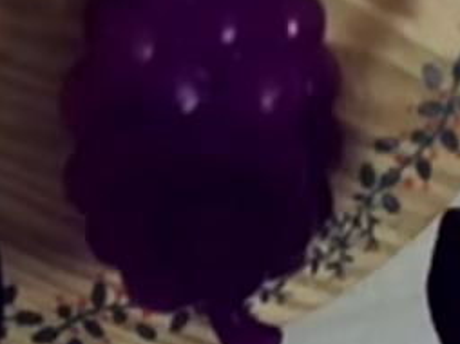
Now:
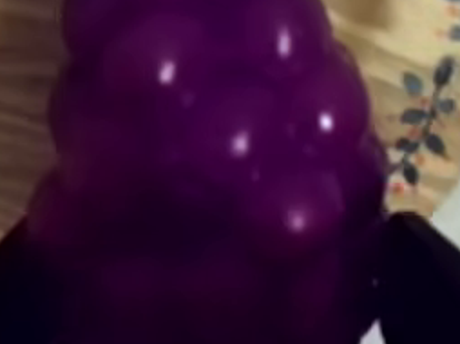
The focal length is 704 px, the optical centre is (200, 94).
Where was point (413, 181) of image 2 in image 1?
[425, 177]
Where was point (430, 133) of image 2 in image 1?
[445, 127]
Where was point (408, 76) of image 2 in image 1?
[428, 68]
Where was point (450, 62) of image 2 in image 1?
out of view
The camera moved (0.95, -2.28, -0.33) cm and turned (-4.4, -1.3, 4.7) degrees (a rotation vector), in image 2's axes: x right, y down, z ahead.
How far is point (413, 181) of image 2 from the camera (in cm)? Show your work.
Match in image 1: (425, 177)
Lens distortion: too large to triangulate
Estimated depth ≈ 20.7 cm
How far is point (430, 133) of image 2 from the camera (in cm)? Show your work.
Match in image 1: (445, 127)
Lens distortion: too large to triangulate
Estimated depth ≈ 20.2 cm
